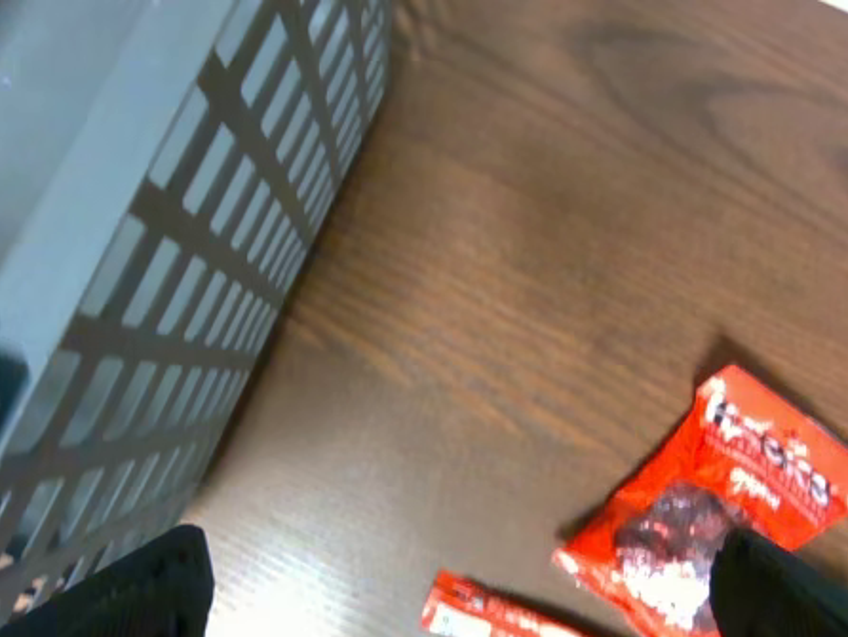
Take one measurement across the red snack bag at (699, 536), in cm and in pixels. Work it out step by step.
Physical span ≈ 15.4 cm
Endpoints: (630, 617), (805, 415)
Span in the image = √((805 − 630)² + (617 − 415)²) = 267 px
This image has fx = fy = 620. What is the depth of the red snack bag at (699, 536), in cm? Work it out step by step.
Depth = focal length × physical span ÷ span in the image = 620 × 15.4 ÷ 267 = 35.8 cm
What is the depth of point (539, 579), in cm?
36.9
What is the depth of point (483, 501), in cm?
37.4
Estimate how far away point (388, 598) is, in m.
0.37
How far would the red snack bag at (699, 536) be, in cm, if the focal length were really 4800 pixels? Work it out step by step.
Depth = focal length × physical span ÷ span in the image = 4800 × 15.4 ÷ 267 = 276.9 cm
